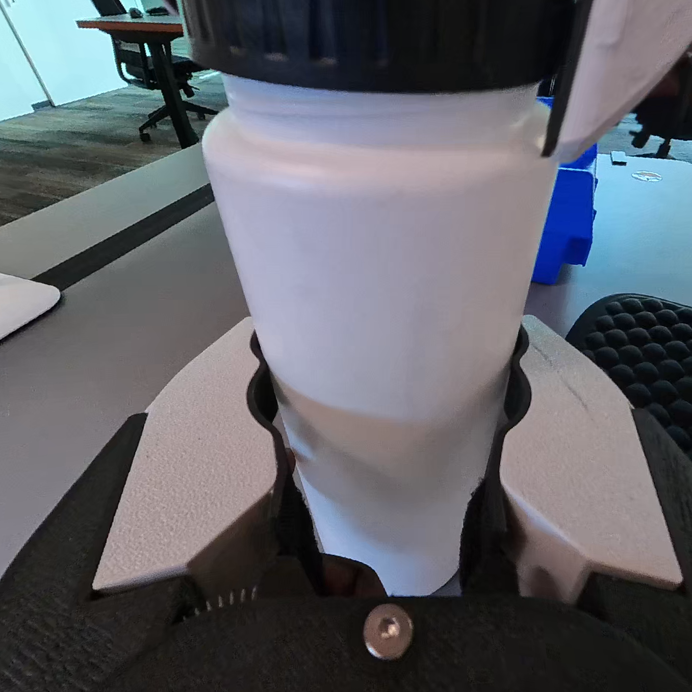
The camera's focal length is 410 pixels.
Q: Roughly how much farther back than the spot at (x=262, y=171) is the spot at (x=160, y=19)? Reply in plain English.
A: Around 206.0 centimetres deeper.
Q: Estimate the distance from the camera to the spot at (x=421, y=364). Reply in plain English.
A: 8.2 centimetres.
Q: The spot at (x=349, y=370): less than 10 centimetres from camera? Yes or no?
A: Yes
Q: Between the spot at (x=15, y=149) and the spot at (x=167, y=560), which is nearer the lens? Reply in plain English.
A: The spot at (x=167, y=560), I think.
Q: Guess how far the spot at (x=656, y=201) is from the lens. Reply in plain English.
A: Depth: 44.0 centimetres.
Q: Report the point-to-point distance between the spot at (x=656, y=201) and the spot at (x=160, y=19). Reply in plain English.
A: It comes to 252.3 centimetres.
Q: Give an estimate of the distance between the spot at (x=15, y=149) and the spot at (x=262, y=171). Reply in plain English.
A: About 423.2 centimetres apart.
